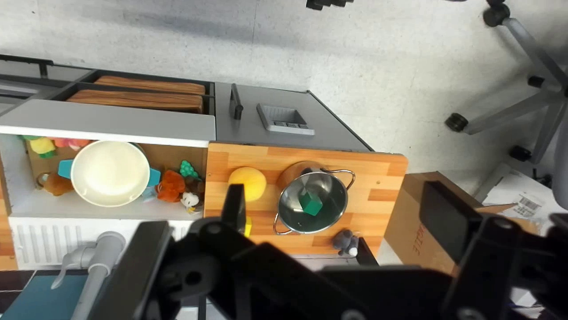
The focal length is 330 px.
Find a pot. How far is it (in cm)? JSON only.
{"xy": [306, 178], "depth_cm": 62.8}
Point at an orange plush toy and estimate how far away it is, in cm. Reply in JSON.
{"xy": [170, 189], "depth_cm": 63.0}
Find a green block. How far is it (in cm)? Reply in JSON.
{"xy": [310, 202], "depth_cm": 61.6}
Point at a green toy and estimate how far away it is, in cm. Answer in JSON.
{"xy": [186, 169], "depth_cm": 65.4}
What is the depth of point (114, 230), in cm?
59.6
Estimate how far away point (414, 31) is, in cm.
111.9
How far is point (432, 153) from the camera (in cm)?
135.2
